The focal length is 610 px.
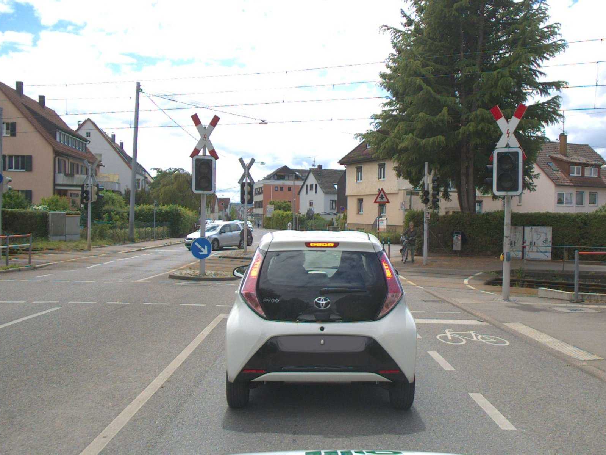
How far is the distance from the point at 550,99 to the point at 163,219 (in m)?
37.4

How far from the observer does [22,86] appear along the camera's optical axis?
5858 cm

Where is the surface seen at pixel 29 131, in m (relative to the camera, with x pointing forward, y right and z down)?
(53.85, -23.72, -7.98)

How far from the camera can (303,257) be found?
5.14 meters

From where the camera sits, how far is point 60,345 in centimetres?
772

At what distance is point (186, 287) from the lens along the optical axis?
48.1ft

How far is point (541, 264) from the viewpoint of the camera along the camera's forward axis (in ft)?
79.6

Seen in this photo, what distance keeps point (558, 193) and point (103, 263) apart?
153 feet

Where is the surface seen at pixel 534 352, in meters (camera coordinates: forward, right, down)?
(7.70, 2.95, 1.51)

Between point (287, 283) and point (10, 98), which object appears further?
point (10, 98)

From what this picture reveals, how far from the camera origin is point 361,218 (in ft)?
184

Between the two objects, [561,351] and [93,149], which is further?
[93,149]

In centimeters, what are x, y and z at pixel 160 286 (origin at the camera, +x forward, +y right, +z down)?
(1492, -345, 136)

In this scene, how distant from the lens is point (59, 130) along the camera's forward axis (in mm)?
57562

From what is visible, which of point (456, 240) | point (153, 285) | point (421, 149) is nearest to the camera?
point (153, 285)

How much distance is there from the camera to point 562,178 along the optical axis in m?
57.6

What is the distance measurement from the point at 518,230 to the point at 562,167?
37261 millimetres

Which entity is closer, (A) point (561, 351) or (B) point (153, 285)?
(A) point (561, 351)

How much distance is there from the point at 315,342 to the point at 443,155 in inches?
876

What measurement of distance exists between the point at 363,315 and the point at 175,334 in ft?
14.3

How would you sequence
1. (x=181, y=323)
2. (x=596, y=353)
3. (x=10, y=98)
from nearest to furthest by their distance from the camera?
(x=596, y=353) < (x=181, y=323) < (x=10, y=98)

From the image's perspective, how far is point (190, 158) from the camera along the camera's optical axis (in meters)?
16.9

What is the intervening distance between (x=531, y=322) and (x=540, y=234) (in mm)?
17232
